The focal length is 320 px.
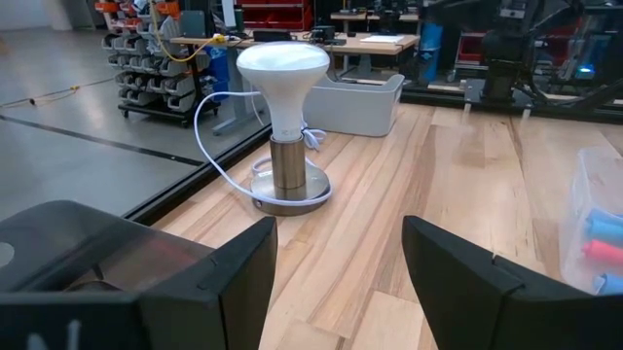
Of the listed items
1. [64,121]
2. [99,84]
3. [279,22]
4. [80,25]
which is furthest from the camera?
[80,25]

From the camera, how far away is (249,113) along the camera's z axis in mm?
3240

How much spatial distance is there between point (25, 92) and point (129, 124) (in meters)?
1.986

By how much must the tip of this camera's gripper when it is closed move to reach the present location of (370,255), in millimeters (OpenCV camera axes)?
(45, 56, 197)

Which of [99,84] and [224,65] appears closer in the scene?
[224,65]

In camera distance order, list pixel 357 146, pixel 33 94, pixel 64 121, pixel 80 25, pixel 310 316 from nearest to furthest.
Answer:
1. pixel 310 316
2. pixel 357 146
3. pixel 64 121
4. pixel 33 94
5. pixel 80 25

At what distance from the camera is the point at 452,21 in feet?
1.566

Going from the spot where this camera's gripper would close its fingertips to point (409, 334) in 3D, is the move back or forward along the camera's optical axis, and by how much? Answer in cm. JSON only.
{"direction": "forward", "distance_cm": 12.4}

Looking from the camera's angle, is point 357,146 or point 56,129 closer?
point 357,146

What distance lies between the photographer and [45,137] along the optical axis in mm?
2905

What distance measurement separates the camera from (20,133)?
2.984 m

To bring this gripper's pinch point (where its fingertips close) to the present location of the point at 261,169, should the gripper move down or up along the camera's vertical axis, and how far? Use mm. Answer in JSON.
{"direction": "up", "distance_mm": 31}

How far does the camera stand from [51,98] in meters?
3.947

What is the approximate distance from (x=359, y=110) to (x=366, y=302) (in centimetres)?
35.0

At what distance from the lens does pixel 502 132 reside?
0.565 metres

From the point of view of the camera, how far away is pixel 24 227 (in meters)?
0.236

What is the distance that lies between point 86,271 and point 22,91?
519.6cm

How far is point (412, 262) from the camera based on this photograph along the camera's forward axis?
98 millimetres

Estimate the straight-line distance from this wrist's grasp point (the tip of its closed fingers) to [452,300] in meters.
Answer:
0.042

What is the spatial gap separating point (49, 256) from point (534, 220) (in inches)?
18.44

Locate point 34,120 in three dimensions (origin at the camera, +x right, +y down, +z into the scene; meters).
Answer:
(-2.984, -0.621, 3.326)

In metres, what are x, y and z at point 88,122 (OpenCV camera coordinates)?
(-2.335, -0.571, 3.222)

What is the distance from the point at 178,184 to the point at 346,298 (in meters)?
0.260

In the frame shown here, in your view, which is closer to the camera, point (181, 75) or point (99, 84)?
point (181, 75)

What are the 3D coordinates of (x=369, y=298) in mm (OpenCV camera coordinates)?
(46, 101, 262)

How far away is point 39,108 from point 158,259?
468.3 cm

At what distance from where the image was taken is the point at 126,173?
2286 mm
